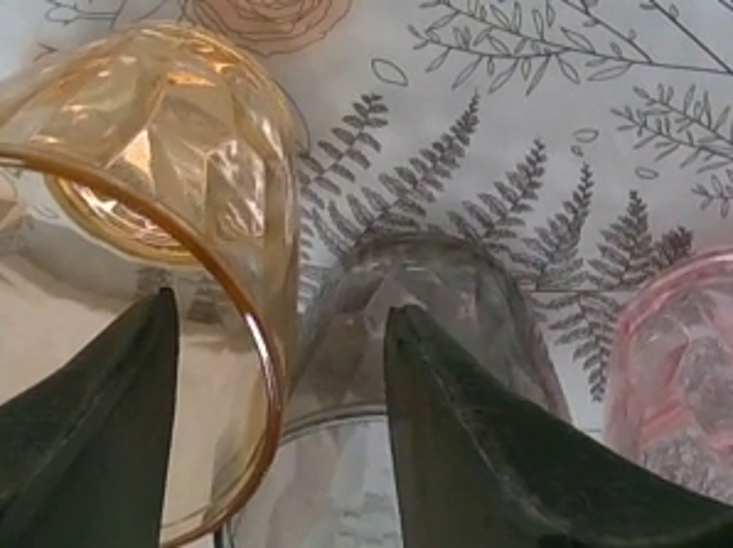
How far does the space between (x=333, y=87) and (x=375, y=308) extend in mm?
53

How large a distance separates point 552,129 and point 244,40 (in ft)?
0.24

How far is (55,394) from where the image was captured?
3.96 inches

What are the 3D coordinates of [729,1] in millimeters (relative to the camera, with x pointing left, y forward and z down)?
(-75, 201, -57)

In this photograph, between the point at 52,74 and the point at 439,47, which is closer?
the point at 52,74

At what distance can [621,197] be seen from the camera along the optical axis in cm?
22.8

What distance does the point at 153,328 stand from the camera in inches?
4.98

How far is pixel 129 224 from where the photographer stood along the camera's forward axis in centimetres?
24.0

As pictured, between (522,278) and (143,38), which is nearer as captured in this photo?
(143,38)

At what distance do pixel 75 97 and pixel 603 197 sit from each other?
127 millimetres

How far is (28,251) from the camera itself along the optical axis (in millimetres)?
246

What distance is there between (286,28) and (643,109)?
0.08 meters

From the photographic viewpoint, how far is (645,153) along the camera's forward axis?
222mm

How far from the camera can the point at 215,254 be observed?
136mm

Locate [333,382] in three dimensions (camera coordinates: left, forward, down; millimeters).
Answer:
(6, 181, 20)

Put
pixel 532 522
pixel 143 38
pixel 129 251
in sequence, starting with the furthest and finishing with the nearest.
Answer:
pixel 129 251
pixel 143 38
pixel 532 522

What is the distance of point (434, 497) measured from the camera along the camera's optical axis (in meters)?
0.10

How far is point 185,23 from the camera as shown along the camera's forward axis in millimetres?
212

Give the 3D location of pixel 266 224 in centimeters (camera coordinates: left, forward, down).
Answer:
(1.7, 16.5, -0.9)

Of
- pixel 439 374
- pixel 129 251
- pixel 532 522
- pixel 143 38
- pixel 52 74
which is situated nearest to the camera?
pixel 532 522

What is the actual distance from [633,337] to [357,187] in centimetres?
7.3

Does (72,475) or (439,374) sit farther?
(439,374)

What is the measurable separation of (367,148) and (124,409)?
0.14 meters
